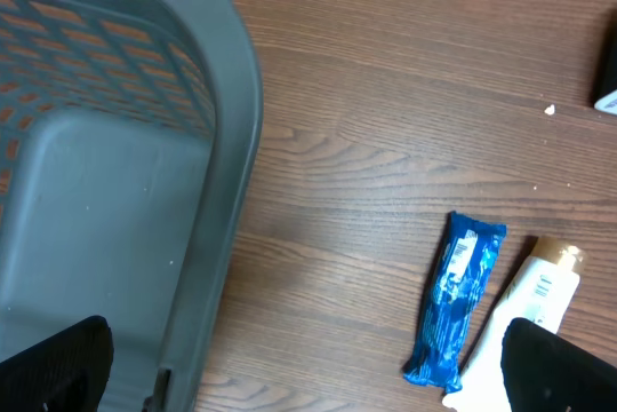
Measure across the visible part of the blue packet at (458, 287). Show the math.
Physical size ~ 18.0 cm
Edge pixels: (430, 385), (478, 221)
Size in pixels = sqrt((478 - 430)**2 + (385 - 221)**2) = 171 px
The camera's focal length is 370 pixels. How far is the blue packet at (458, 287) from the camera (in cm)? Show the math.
Depth = focal length * physical size / size in pixels = 370 * 18.0 / 171 = 38.9 cm
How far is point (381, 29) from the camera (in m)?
0.42
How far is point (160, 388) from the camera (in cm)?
13.4
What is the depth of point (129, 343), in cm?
40.9
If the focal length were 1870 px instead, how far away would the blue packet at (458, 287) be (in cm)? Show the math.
Depth = focal length * physical size / size in pixels = 1870 * 18.0 / 171 = 196.8 cm
